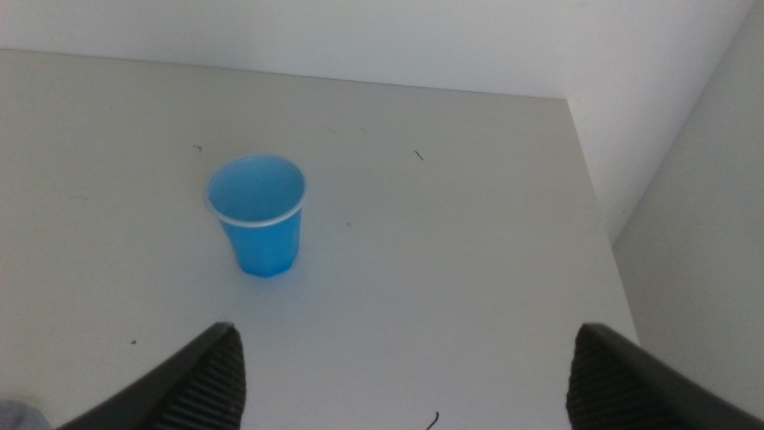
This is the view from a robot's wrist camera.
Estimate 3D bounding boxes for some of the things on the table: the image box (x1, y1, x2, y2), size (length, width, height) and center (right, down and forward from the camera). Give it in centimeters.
blue plastic cup: [204, 154, 306, 278], [6.7, 6.6, 7.9], [-9.3, 0.8, 41.5] cm

